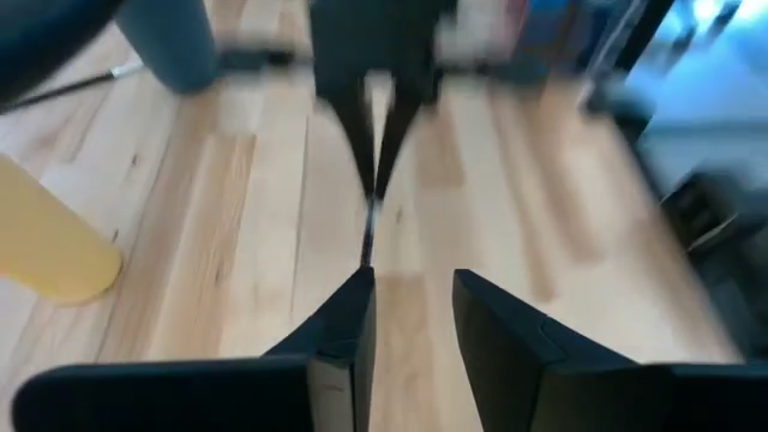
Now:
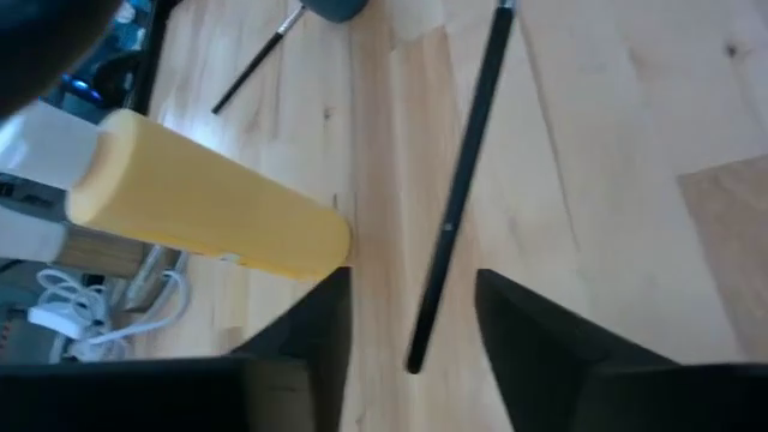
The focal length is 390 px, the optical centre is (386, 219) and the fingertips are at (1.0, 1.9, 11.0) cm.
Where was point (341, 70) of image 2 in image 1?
[161, 131]
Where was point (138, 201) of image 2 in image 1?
out of view
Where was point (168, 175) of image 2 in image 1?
out of view
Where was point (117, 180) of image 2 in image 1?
out of view
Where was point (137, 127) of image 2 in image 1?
out of view
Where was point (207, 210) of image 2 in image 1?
out of view
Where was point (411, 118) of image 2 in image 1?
[208, 189]
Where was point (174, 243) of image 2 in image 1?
out of view
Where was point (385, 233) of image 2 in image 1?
[154, 274]
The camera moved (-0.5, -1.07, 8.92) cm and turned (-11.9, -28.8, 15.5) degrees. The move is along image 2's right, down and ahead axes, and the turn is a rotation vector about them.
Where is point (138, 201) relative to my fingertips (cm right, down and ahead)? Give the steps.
Same point in image 1: out of view, so can't triangulate
Estimated depth ≈ 14.5 cm
Right of the camera = (x − centre x) × depth ÷ focal length = (138 − 386) × 14.5 ÷ 390 = -9.2 cm
Down from the camera = (y − centre y) × depth ÷ focal length = (201 − 219) × 14.5 ÷ 390 = -0.7 cm
Offset = (right, down, depth) − fingertips = (-9.2, -0.7, 14.5) − (1.0, 1.9, 11.0) = (-10.2, -2.6, 3.5) cm
Would the fingertips close on that exact spot? no
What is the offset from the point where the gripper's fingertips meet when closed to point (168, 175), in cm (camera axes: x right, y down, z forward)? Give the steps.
Same point in image 1: out of view, so can't triangulate
Estimated depth ≈ 15.1 cm
Right of the camera = (x − centre x) × depth ÷ focal length = (168 − 386) × 15.1 ÷ 390 = -8.4 cm
Down from the camera = (y − centre y) × depth ÷ focal length = (175 − 219) × 15.1 ÷ 390 = -1.7 cm
Offset = (right, down, depth) − fingertips = (-8.4, -1.7, 15.1) − (1.0, 1.9, 11.0) = (-9.4, -3.6, 4.1) cm
Would the fingertips close on that exact spot? no
